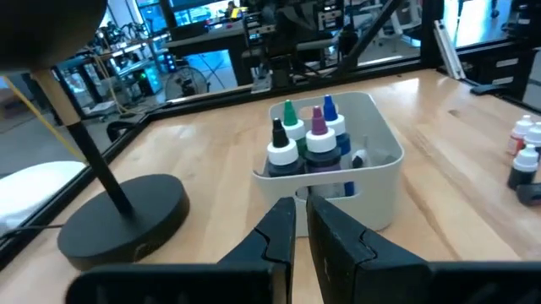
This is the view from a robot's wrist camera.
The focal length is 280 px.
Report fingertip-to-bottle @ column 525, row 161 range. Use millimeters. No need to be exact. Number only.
278
